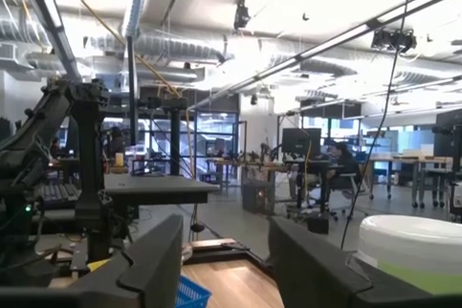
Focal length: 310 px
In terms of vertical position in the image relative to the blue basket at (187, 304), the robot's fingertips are further up.
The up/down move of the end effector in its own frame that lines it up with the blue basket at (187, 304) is 0.28 meters down.
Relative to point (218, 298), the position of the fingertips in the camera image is higher.
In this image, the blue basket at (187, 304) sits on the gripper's left.
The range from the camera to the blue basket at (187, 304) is 0.44 meters.
